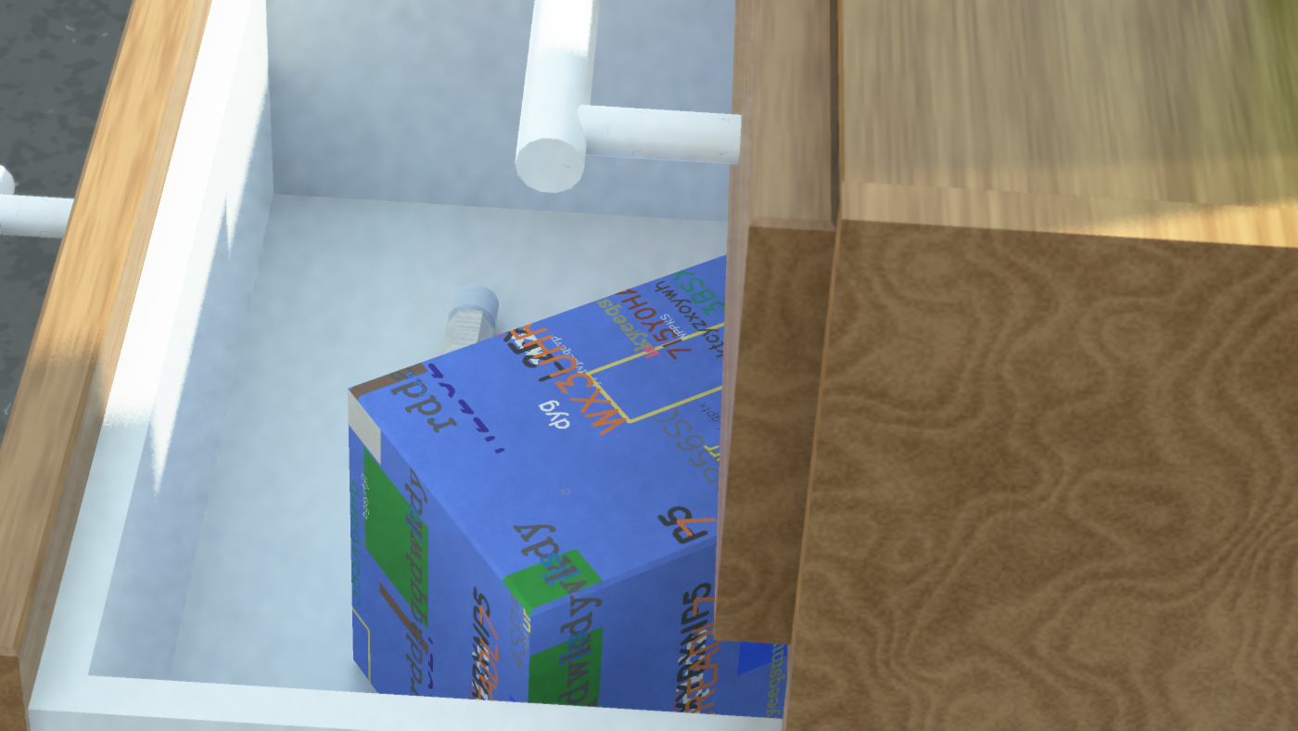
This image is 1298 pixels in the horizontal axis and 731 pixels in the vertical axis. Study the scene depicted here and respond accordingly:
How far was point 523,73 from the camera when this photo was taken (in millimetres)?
677

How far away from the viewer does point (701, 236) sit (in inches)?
27.45

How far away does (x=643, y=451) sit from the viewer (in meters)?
0.54

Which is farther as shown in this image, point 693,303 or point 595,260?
point 595,260

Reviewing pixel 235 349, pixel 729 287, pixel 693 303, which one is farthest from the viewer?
pixel 235 349

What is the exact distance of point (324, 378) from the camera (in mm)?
655

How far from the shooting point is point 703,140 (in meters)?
0.50

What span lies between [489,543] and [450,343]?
0.452 ft

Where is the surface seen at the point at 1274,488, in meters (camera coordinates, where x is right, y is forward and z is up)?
(0.087, 0.433, -0.017)

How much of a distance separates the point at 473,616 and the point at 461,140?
0.605 ft

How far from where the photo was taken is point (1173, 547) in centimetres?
44.1

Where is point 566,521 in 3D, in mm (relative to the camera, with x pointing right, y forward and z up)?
(-14, 524, -26)

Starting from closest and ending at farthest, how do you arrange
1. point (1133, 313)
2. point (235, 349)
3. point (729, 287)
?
1. point (1133, 313)
2. point (729, 287)
3. point (235, 349)

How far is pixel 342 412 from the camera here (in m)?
0.65

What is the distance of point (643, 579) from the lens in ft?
1.70

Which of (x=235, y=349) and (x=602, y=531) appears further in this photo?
(x=235, y=349)

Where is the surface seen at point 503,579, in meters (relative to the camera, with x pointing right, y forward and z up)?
(-0.024, 0.514, -0.035)

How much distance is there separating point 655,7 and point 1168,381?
10.44 inches

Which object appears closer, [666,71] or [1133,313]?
[1133,313]

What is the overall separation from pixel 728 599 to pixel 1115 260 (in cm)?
9.2

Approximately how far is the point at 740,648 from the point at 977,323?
0.14m

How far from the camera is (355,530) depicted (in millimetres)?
568

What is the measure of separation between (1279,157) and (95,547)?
0.21 meters
